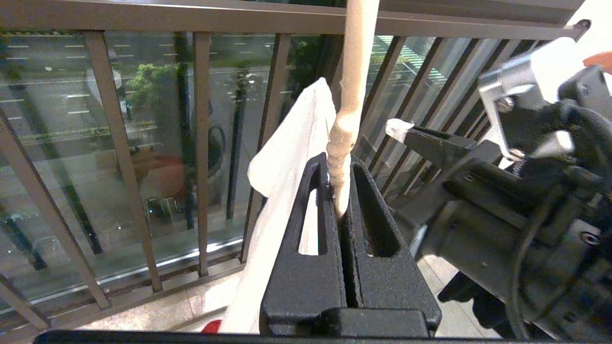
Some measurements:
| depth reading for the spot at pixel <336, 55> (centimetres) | 55.7 |
